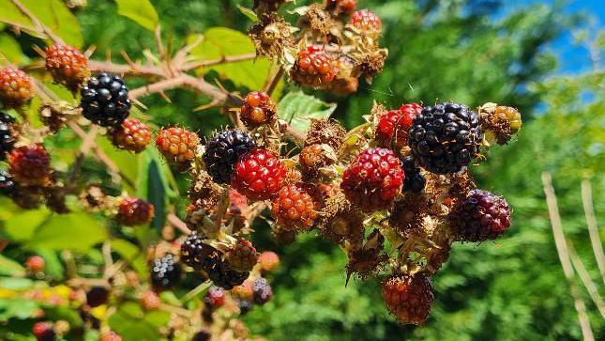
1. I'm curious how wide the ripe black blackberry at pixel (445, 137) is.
It's about 0.7 in across.
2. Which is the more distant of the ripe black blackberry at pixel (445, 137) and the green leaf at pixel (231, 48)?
The green leaf is the more distant one.
